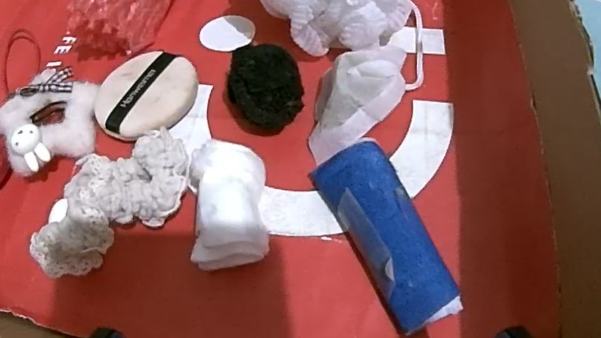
- In the frame, which way do you look from the blue roll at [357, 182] to find the round beige puff: down or up?
- up
- Can you confirm whether the blue roll is wider than 48 mm?
- no
- Which way, left or right, should the round beige puff be dragged across the image to reach the blue roll?
- right
